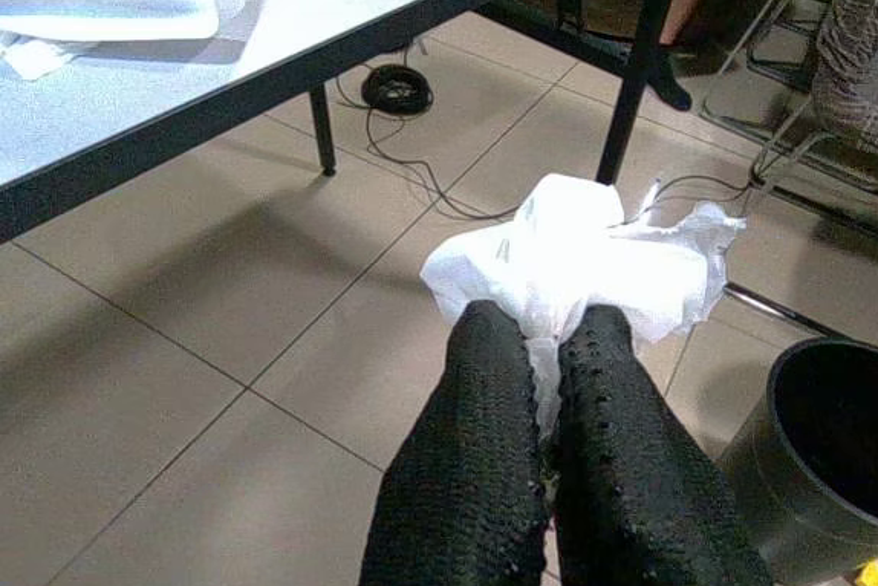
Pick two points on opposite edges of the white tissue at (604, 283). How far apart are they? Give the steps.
True span ≈ 3.0 cm
Edge pixels: (534, 188), (648, 342)
Span in the image = √((648 − 534)² + (342 − 188)²) = 192 px
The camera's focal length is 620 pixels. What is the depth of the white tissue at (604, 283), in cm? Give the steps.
Distance = focal length × true span ÷ span in the image = 620 × 3.0 ÷ 192 = 9.7 cm
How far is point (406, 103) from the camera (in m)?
1.368
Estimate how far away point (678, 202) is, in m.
1.277
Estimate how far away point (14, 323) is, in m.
0.923
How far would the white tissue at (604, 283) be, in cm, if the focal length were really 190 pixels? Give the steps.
Distance = focal length × true span ÷ span in the image = 190 × 3.0 ÷ 192 = 3.0 cm
